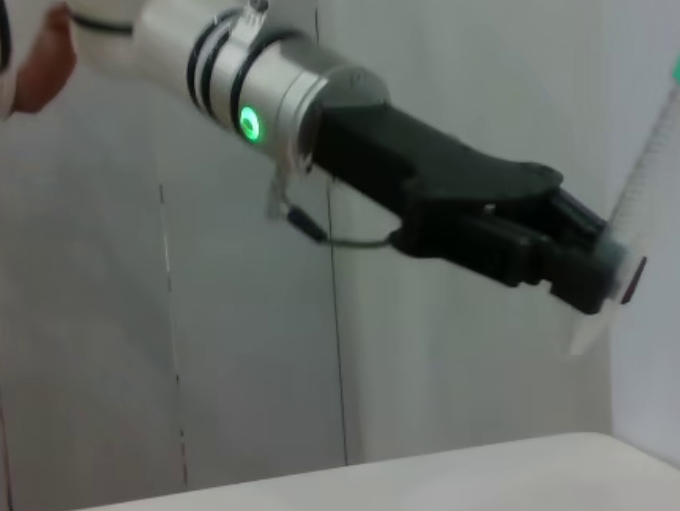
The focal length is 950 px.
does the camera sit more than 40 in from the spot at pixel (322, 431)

Yes.

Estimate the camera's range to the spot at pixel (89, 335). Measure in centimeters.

~221.2 cm.

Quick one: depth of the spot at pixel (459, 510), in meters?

~0.769 m.

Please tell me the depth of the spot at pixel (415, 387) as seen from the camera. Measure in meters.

~1.716 m.

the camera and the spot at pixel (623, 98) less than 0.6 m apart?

No.

